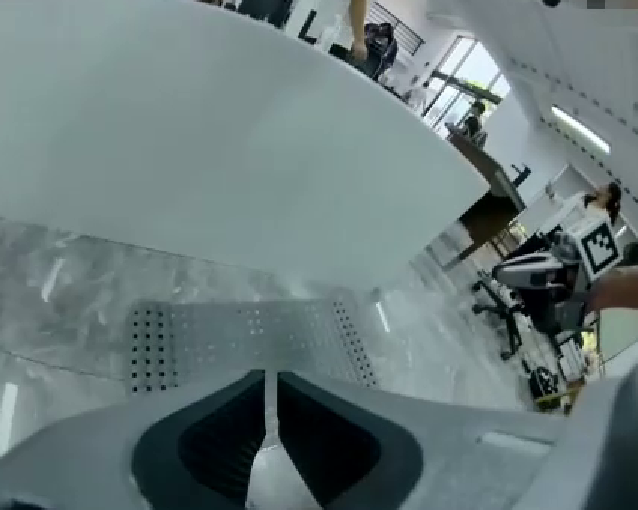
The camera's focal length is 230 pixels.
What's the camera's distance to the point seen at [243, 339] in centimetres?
52.5 centimeters
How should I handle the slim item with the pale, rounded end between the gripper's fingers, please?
Please keep a gentle but steady grip on its narrow part, and move it slowly so that it doesn't slip or knock against anything.
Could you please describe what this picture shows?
A tilted, wide-angle view from a gripper with dark fingers shows a large white surface, a shiny grey marbled floor, and a bright room with people, a brown desk and another handheld device in the background.
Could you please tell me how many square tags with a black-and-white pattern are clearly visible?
There is one clearly visible.
